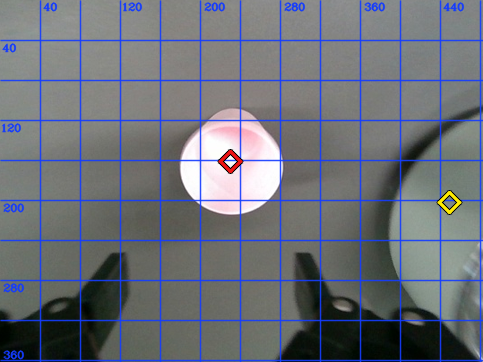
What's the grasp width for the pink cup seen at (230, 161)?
72mm
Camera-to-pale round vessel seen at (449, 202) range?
268mm
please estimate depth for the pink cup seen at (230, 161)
320mm
